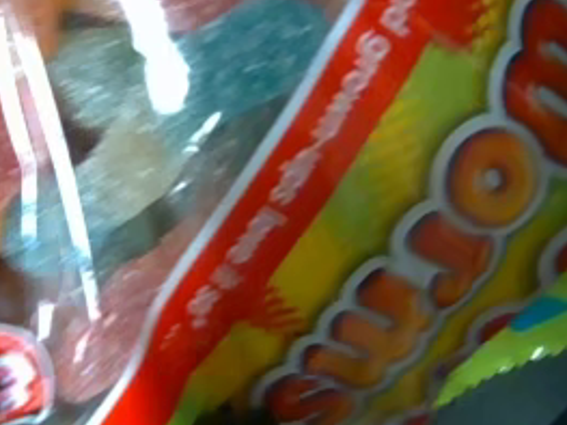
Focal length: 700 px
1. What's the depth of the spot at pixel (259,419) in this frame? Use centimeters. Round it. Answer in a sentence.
The camera is separated from the spot at pixel (259,419) by 9 cm.
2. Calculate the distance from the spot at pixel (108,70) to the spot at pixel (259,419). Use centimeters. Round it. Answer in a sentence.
distance from the spot at pixel (108,70) to the spot at pixel (259,419) is roughly 5 cm
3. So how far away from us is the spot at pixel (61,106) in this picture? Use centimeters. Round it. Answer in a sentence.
Relative to the camera, the spot at pixel (61,106) sits at a depth of 8 cm.
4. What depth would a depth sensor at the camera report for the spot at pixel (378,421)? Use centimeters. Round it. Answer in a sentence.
The image puts the spot at pixel (378,421) at a depth of 10 cm.
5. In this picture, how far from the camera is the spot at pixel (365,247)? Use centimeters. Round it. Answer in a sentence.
Seen from the camera, the spot at pixel (365,247) lies at a depth of 9 cm.
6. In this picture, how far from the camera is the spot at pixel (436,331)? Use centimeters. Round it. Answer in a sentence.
In camera coordinates, the spot at pixel (436,331) has a depth of 9 cm.
